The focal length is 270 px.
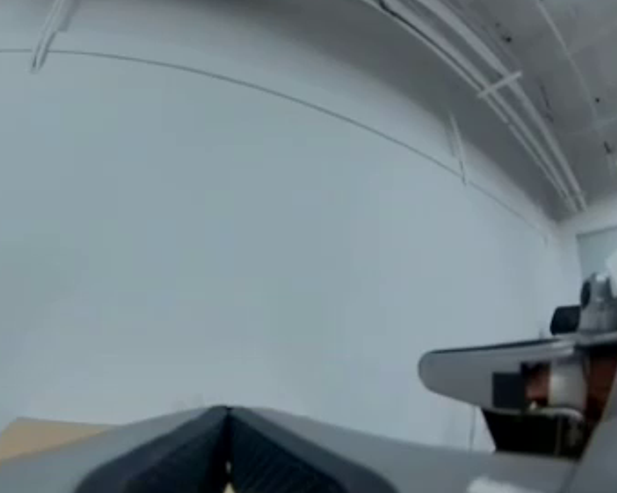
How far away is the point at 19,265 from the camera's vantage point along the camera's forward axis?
0.465m

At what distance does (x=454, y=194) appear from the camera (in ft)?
6.048

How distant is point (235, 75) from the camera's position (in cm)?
104.3

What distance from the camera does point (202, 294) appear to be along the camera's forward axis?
0.769 m

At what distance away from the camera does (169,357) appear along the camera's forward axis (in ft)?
2.201

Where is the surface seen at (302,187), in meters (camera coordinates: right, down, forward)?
(-0.020, -0.229, 1.087)

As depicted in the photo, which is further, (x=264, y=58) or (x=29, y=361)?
(x=264, y=58)

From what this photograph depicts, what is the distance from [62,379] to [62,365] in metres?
0.043

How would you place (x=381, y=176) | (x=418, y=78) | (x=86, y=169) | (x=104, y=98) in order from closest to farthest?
(x=86, y=169) → (x=104, y=98) → (x=381, y=176) → (x=418, y=78)

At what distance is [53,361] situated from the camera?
47.3 cm

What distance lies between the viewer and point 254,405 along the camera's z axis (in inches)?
31.26

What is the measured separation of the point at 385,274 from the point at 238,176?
757mm

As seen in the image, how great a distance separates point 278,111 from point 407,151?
838 millimetres

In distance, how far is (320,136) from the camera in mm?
1221

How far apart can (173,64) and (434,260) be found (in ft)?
5.056

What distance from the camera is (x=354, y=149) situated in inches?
52.43

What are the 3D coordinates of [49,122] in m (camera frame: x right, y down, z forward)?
(-0.779, -0.442, 0.584)

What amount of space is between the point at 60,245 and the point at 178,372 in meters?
0.515

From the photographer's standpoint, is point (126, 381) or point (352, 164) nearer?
point (126, 381)

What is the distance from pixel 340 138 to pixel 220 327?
0.996 m

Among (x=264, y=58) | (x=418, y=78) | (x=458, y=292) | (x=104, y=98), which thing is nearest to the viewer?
(x=104, y=98)

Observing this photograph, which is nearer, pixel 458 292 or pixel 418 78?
pixel 458 292

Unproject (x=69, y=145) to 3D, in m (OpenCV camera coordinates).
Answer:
(-0.704, -0.346, 0.614)
